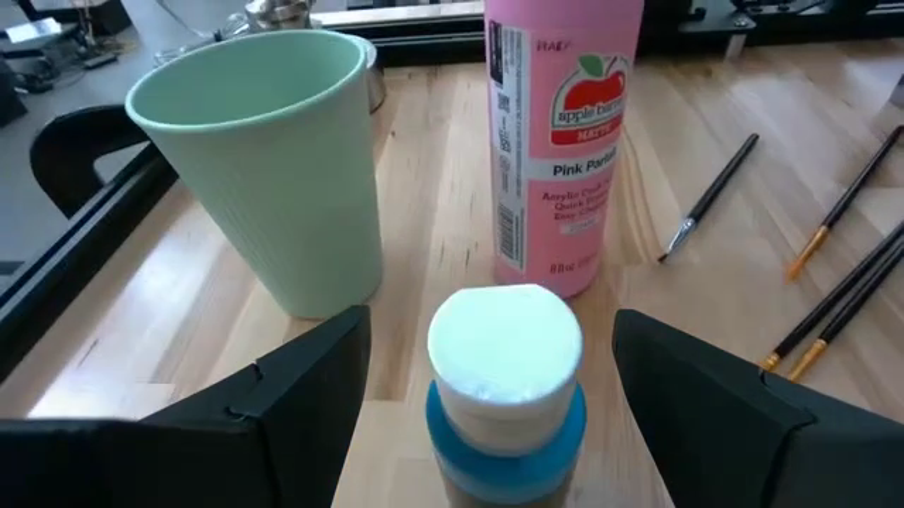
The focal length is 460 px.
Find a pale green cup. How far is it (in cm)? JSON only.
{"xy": [259, 174], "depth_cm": 14.9}
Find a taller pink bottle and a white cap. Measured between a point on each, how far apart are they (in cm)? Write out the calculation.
Taller pink bottle: pixel (560, 41), depth ≈ 13.1 cm
White cap: pixel (503, 336), depth ≈ 7.9 cm
Offset across the image ≈ 7.9 cm
Depth offset = 13.1 - 7.9 = 5.2 cm
Straight-line distance = sqrt(offset across the image^2 + depth offset^2) = sqrt(7.9^2 + 5.2^2) = 9.5 cm
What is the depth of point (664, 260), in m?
0.222
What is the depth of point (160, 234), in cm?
27.4
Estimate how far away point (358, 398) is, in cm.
9.5
